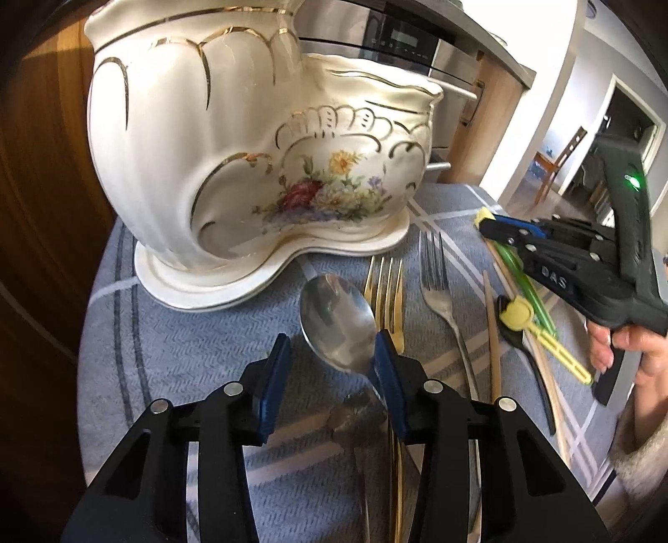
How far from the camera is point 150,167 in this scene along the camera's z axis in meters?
0.055

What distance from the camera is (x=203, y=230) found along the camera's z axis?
0.081 meters

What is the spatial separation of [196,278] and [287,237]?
53 millimetres

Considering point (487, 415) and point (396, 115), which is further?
point (396, 115)

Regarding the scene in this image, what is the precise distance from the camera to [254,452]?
0.093 meters

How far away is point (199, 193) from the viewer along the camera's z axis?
0.068 m

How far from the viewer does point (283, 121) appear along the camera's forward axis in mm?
72

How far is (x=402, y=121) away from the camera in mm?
94

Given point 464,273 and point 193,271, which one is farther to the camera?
point 464,273

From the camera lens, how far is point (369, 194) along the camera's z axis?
115mm

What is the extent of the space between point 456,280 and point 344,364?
11.9cm

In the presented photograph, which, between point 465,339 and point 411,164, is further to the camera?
point 465,339

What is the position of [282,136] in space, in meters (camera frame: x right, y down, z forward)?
(-0.017, -0.046, 0.075)

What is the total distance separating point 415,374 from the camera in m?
0.085

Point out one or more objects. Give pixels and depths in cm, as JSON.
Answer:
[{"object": "grey checked cloth", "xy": [167, 347], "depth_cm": 11.4}, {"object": "cream ceramic utensil holder", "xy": [251, 146], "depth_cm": 6.8}, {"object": "silver spoon", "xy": [338, 326], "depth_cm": 11.7}, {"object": "black spoon", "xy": [539, 376], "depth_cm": 13.6}, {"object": "silver fork", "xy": [439, 293], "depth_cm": 17.0}, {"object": "gold fork", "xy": [388, 293], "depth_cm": 16.1}]

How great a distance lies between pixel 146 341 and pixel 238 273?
0.070 m

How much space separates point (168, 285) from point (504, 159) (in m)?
1.160

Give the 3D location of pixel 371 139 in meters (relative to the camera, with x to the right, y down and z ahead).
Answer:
(0.016, -0.057, 0.095)
